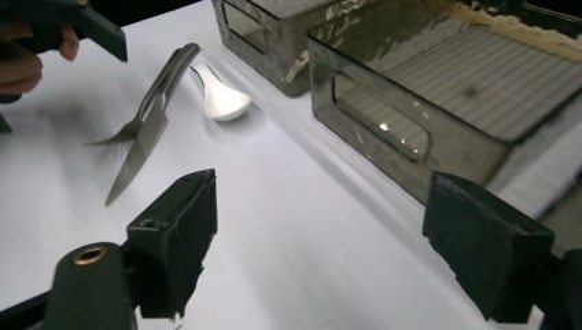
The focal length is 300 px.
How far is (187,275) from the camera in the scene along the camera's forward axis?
0.073m

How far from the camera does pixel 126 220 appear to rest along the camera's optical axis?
21.7 centimetres

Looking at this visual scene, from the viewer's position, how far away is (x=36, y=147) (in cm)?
28.0

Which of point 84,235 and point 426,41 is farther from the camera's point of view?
point 426,41

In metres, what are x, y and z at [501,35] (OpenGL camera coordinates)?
(0.234, 0.144, -0.328)

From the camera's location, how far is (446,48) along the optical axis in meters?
0.320

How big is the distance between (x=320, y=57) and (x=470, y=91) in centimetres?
15.4

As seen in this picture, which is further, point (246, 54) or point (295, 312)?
point (246, 54)

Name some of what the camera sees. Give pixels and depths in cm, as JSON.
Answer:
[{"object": "knife", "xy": [147, 138], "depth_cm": 27.0}]

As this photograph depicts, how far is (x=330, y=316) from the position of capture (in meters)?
0.162

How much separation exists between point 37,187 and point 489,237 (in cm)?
31.4

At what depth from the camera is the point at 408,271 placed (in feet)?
0.567

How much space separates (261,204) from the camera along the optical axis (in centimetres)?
21.4

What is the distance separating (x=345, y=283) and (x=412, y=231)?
0.055m

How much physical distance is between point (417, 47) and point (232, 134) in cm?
21.4

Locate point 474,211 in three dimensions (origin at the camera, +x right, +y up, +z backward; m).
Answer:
(0.047, -0.012, -0.076)

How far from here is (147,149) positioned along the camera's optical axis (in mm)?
262

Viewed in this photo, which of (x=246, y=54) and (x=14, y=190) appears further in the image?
(x=246, y=54)
